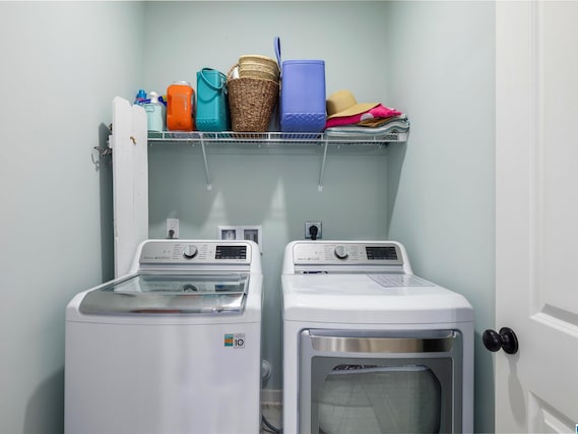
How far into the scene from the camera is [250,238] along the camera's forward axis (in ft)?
6.41

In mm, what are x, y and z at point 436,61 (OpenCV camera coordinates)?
(658, -698, 1379)

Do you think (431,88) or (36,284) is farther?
(431,88)

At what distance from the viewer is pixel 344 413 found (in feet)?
3.34

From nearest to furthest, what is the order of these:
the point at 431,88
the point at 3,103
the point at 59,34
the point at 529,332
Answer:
the point at 529,332
the point at 3,103
the point at 59,34
the point at 431,88

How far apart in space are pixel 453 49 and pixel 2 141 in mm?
1654

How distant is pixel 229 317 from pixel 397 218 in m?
1.24

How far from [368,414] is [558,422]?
0.51 meters

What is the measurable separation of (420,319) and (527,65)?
0.74 metres

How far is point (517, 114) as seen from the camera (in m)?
0.77

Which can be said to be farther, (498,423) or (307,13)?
(307,13)

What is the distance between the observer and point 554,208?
2.22ft

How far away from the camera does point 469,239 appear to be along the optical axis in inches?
44.4

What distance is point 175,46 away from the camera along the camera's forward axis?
194cm

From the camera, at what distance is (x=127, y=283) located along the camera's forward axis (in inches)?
49.3

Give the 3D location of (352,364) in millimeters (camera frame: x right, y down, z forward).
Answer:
(204, 473, 975)

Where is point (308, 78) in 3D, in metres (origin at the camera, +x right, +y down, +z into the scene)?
(0.09, -0.70, 1.52)

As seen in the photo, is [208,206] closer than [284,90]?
No

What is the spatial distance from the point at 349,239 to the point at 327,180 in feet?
1.36

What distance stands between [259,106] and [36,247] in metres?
1.14

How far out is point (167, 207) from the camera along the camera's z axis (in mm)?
1942

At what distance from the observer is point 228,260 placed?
1.54 meters

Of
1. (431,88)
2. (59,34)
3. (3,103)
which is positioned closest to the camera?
(3,103)
